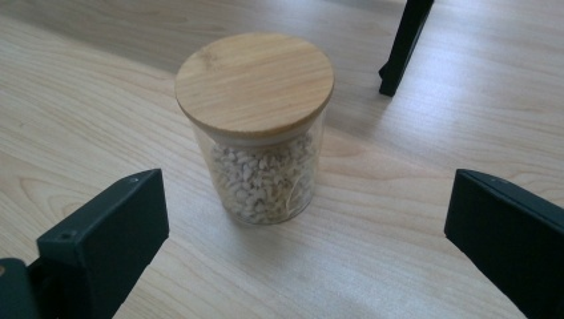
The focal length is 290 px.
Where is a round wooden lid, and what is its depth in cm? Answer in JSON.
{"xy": [256, 83], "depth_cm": 13.0}
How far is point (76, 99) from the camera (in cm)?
26.5
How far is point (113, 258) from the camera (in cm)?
6.5
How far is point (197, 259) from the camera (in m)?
0.178
